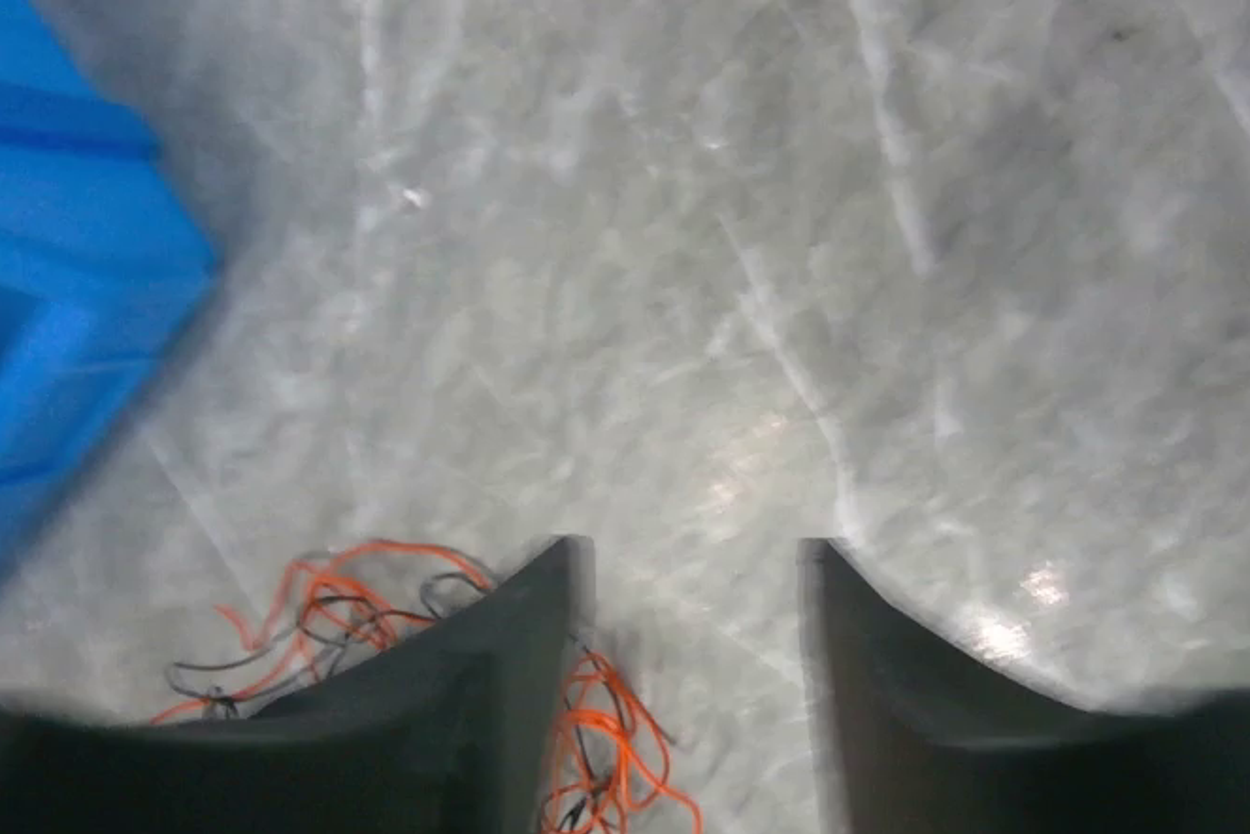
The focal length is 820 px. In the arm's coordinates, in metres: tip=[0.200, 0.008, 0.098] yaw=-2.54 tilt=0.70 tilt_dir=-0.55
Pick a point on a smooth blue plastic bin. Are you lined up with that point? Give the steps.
Smooth blue plastic bin: pixel (59, 255)
Spot straight below the gripper: (810, 441)
Gap right in the image ≈ -0.191 m
Gap up in the image ≈ 0.054 m
Image right, in the arm's axes = (cos(yaw), sin(yaw)) = (cos(-2.54), sin(-2.54)) = (-0.824, -0.566)
Image up, in the arm's axes = (-sin(yaw), cos(yaw)) = (0.566, -0.824)
Move = gap right × image right + gap up × image up = -0.191 × (-0.824, -0.566) + 0.054 × (0.566, -0.824) = (0.188, 0.064) m
New position = tip + move = (0.200, 0.008) + (0.188, 0.064) = (0.388, 0.072) m
Distance to move = √(0.188² + 0.064²) = 0.199 m
Lined up (within 0.02 m)? 0.199 ≥ 0.02, so no
